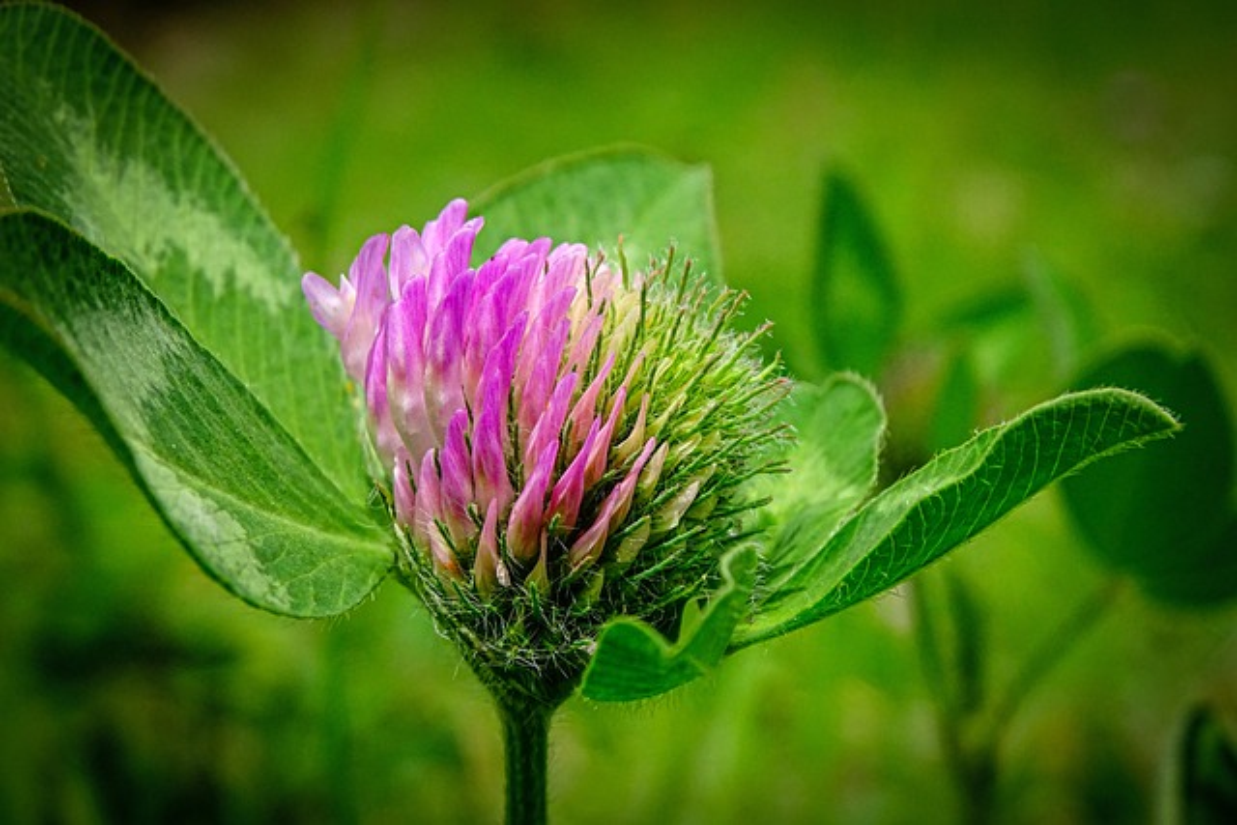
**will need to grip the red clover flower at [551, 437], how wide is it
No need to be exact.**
25 millimeters

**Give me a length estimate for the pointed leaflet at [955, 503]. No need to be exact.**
24 millimeters

